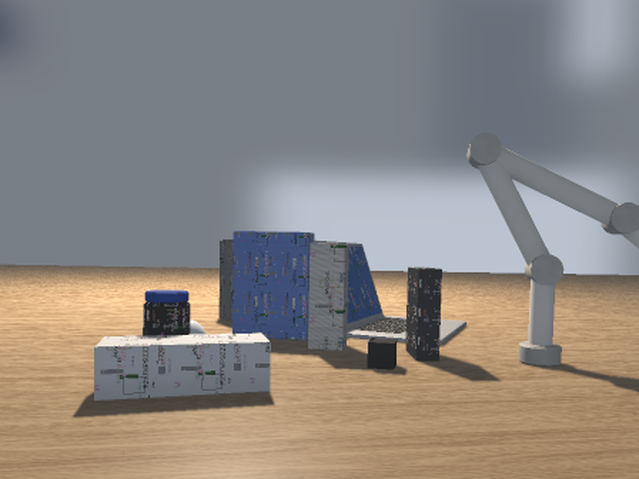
the surface at (410,292) depth from viewpoint: 97.3 centimetres
the box near (328,295)/the block near (381,354) farther from lens: the box
distance camera to the surface at (44,305): 165.9 centimetres
estimated 3D distance, the block near (381,354) to the box near (328,295): 19.7 centimetres
